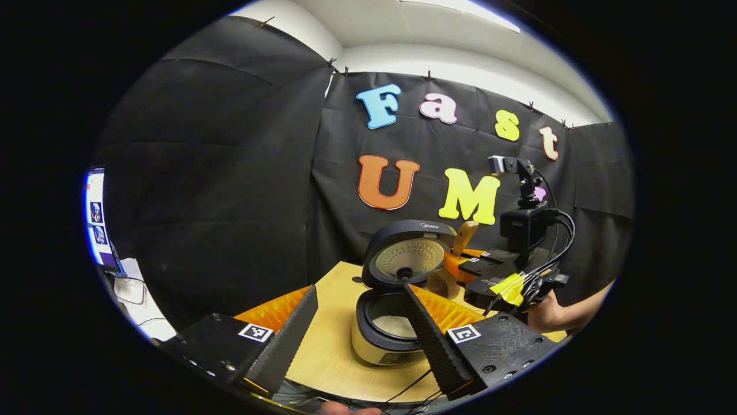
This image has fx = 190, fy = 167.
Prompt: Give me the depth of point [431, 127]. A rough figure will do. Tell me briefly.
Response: Depth: 0.90 m.

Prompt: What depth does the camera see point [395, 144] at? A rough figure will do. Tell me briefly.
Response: I'd say 0.94 m.

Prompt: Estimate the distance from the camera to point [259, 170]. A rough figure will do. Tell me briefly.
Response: I'd say 0.70 m.

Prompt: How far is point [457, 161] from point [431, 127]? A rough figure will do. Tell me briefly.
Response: That's roughly 0.26 m.

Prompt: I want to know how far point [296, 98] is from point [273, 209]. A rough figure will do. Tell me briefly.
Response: My estimate is 0.67 m.

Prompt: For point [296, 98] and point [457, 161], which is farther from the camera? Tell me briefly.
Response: Point [457, 161] is more distant.

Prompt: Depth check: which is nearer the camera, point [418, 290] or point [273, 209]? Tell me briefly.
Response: It's point [418, 290].

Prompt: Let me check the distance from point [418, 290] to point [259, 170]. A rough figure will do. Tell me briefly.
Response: That's roughly 0.82 m.

